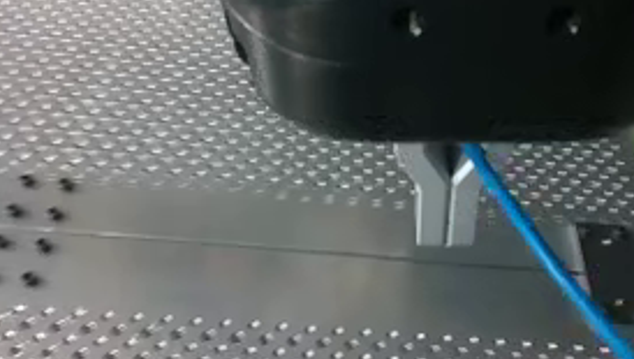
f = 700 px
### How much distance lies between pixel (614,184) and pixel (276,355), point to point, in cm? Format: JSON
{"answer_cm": 34.7}

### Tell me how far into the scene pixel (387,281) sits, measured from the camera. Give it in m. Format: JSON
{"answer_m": 0.538}

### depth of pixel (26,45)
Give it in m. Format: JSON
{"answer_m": 0.697}

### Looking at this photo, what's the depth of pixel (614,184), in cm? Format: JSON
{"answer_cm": 62.1}

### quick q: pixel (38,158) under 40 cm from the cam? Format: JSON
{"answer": false}

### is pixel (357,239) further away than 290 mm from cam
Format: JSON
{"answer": true}

